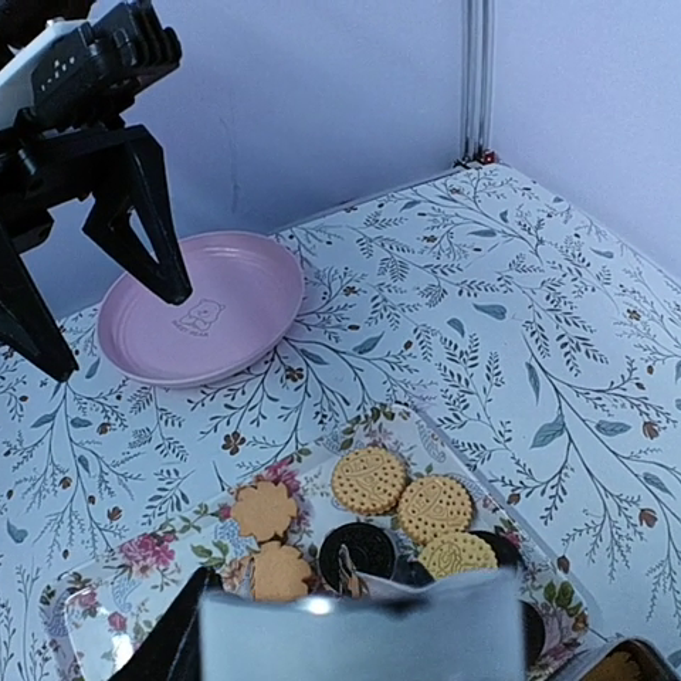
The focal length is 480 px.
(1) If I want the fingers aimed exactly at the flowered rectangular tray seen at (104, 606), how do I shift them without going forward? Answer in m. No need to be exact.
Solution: left 0.13, down 0.19
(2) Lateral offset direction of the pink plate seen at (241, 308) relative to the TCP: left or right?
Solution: left
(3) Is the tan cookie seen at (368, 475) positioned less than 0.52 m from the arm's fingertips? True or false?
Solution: true
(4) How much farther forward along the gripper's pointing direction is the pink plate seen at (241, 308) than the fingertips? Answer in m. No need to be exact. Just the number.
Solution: 0.35
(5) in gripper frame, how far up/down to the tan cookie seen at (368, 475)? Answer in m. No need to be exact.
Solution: down 0.12
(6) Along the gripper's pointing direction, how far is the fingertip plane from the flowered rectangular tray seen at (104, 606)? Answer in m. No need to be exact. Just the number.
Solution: 0.11
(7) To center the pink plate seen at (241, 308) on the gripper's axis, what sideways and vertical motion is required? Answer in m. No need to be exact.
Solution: left 0.06, down 0.08
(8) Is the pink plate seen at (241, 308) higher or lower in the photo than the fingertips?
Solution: higher
